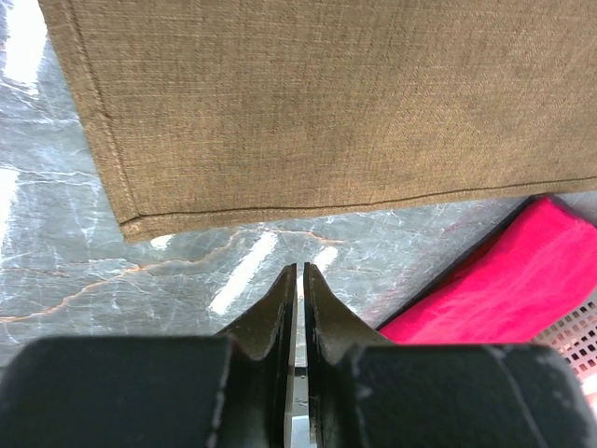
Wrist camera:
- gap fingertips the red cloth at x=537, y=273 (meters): 0.280
